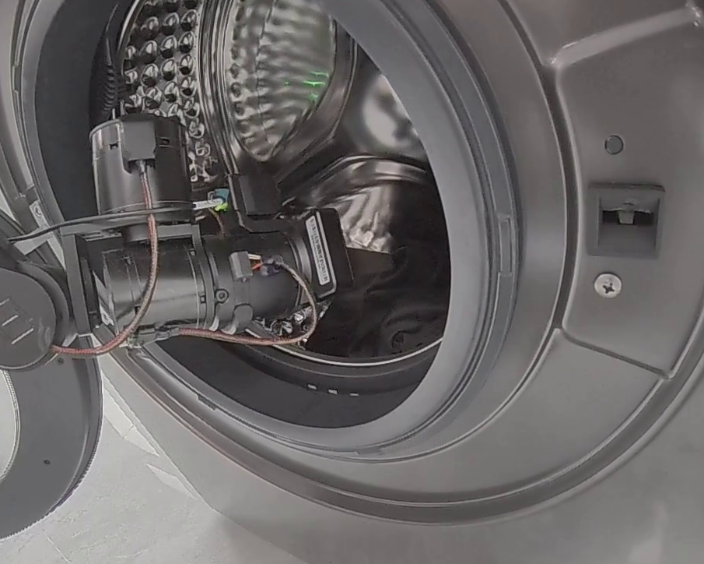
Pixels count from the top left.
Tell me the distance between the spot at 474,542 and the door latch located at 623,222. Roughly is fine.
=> 0.21 meters
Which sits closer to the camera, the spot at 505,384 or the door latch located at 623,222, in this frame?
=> the door latch located at 623,222
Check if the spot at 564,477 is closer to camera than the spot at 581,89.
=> no
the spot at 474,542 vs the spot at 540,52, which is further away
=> the spot at 474,542
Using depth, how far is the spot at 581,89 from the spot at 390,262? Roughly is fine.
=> 0.32 meters
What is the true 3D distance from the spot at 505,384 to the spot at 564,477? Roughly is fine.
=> 0.06 meters
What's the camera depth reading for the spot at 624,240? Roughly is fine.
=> 0.11 meters
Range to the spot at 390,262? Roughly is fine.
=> 0.42 meters
